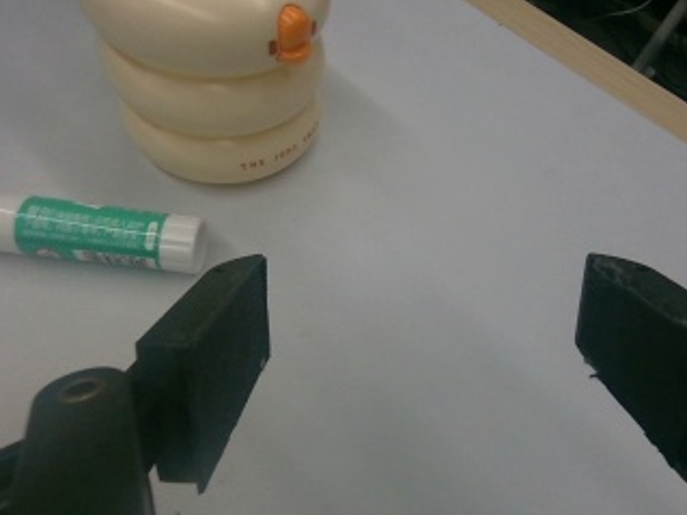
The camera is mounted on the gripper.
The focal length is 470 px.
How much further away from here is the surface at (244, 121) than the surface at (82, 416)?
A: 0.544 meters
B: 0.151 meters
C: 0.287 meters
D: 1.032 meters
B
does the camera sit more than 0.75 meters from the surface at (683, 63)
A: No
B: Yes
B
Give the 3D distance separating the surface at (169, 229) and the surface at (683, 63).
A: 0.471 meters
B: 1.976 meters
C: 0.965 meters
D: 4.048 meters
B
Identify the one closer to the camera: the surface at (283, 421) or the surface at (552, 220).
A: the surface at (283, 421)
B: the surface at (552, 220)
A
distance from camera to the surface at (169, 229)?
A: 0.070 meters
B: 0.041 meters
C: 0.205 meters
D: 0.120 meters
C
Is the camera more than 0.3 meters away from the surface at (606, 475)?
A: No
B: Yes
A
